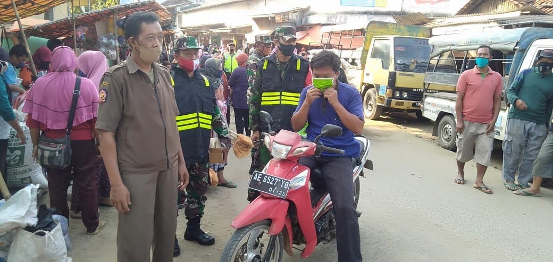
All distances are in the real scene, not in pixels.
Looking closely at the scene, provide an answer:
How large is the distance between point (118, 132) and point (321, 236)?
5.88 ft

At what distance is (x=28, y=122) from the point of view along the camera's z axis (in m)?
3.23

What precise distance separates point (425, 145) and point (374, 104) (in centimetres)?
288

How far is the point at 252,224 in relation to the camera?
2.50 m

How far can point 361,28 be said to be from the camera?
12.6 metres

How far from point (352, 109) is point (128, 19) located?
1735mm

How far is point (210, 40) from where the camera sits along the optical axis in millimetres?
31172

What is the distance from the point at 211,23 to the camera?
34531mm

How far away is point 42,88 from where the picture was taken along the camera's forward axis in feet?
10.4

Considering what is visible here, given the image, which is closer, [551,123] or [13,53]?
[551,123]

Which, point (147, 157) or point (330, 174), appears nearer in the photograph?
point (147, 157)

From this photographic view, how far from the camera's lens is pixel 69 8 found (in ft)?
39.6

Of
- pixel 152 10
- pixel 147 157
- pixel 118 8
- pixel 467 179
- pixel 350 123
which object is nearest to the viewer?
pixel 147 157

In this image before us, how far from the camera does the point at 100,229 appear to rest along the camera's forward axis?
12.1 ft

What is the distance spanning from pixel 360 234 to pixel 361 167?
788mm

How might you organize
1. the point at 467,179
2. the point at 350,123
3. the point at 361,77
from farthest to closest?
the point at 361,77 > the point at 467,179 > the point at 350,123

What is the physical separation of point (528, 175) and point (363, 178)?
226cm

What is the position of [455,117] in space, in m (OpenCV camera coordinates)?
(3.38, -0.25, 6.99)

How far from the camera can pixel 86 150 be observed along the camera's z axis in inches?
135

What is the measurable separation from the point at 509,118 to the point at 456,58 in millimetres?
3150

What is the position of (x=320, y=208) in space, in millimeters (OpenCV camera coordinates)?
(363, 630, 3023)

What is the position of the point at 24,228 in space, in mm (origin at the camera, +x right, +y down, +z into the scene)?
(-1814, 700, 2662)

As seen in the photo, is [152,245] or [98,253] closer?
[152,245]
